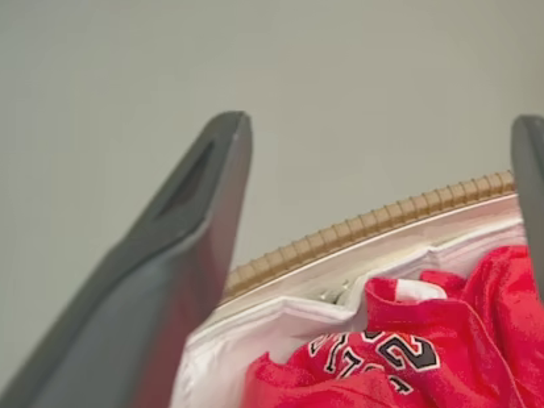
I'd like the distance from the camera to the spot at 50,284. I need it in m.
Close to 0.453 m.
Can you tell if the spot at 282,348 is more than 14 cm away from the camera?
Yes
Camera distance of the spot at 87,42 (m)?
0.533 m or so.
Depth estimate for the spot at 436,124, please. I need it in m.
Roughly 0.487 m.
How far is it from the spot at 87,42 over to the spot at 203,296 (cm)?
Straight line: 49.1 cm.
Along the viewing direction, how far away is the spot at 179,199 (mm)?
It's roughly 90 mm from the lens.
